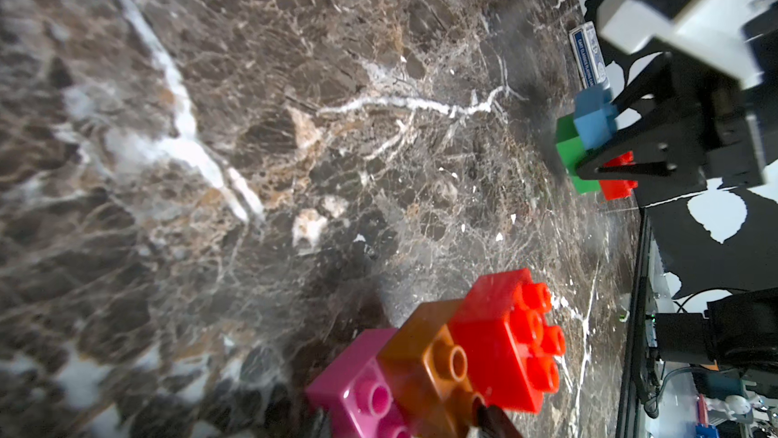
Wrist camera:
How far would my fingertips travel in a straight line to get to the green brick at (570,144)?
25.2 centimeters from the fingertips.
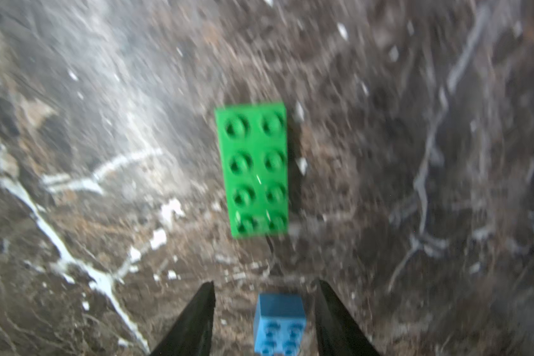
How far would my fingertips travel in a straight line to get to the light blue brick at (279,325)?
6.8 centimeters from the fingertips.
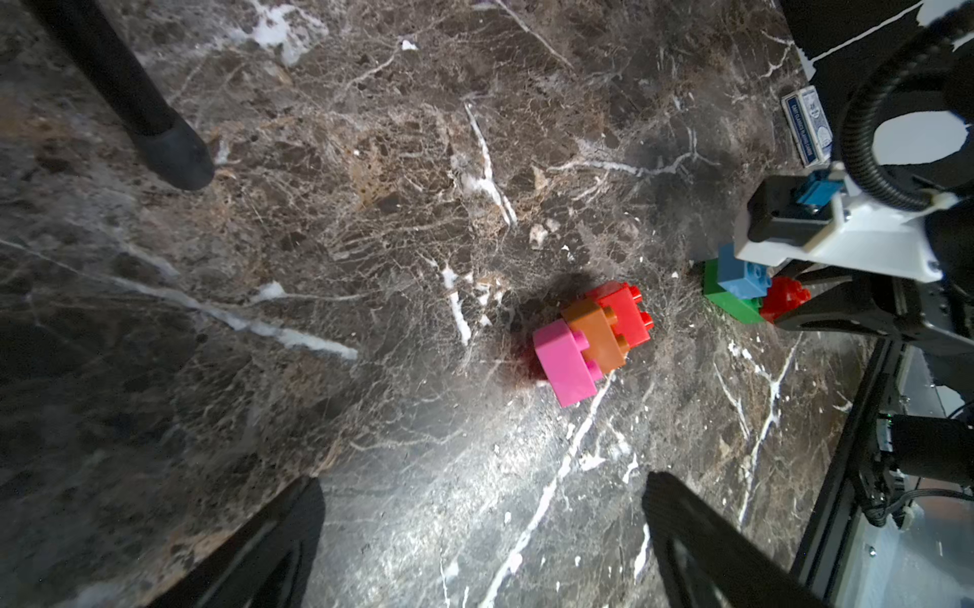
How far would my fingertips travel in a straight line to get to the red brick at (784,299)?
31.4 centimeters from the fingertips.
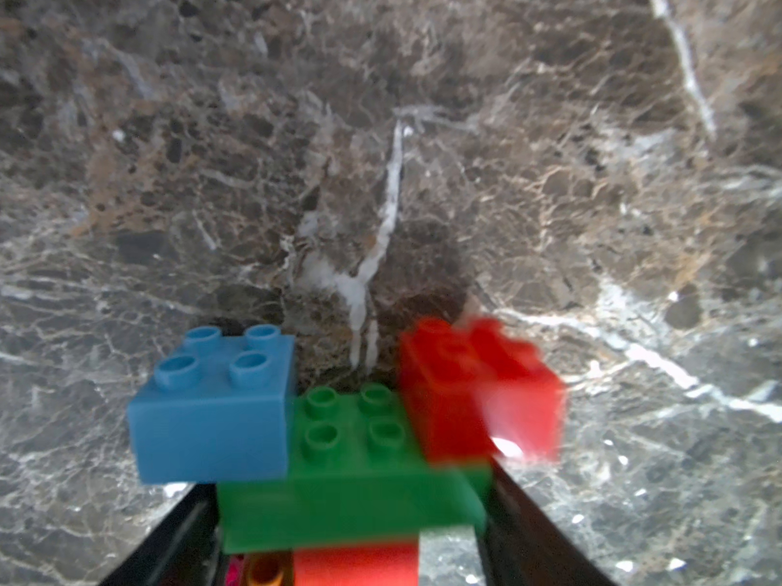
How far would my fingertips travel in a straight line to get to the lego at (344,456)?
2.1 centimeters from the fingertips.
